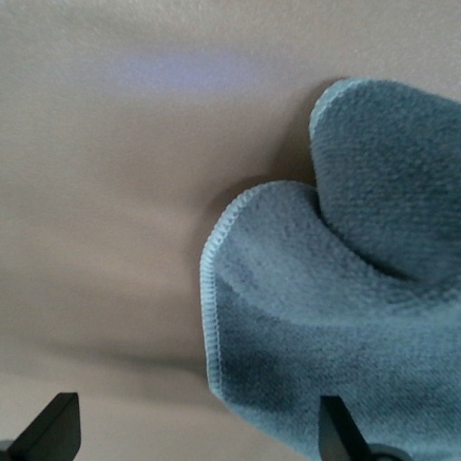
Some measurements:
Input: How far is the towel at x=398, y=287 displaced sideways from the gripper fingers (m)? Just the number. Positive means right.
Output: 0.054
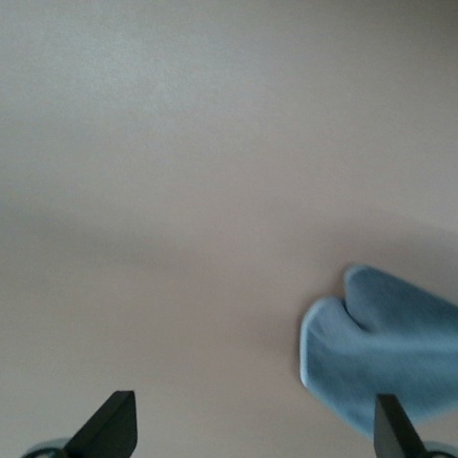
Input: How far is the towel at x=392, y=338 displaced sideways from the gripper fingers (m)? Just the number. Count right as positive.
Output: 0.107
